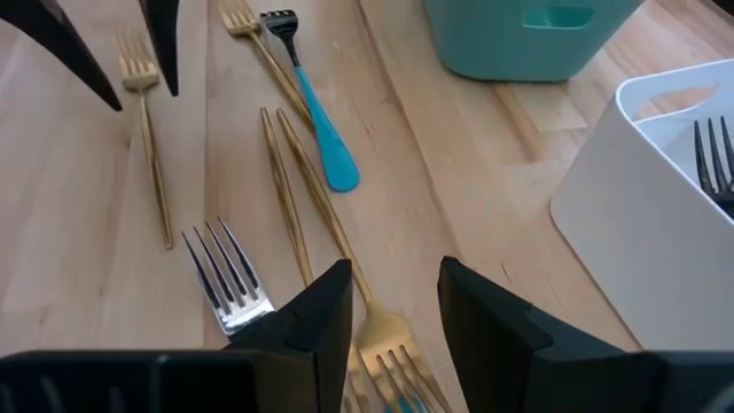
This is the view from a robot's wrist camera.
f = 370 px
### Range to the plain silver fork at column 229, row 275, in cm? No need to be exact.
19 cm or so.

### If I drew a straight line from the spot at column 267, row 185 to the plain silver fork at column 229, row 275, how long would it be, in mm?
Best guess: 60 mm.

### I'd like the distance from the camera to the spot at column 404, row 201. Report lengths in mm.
226 mm, roughly.

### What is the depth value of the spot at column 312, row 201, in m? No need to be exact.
That's 0.22 m.

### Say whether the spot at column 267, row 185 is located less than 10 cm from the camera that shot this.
No.

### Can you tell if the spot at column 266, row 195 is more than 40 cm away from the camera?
No.

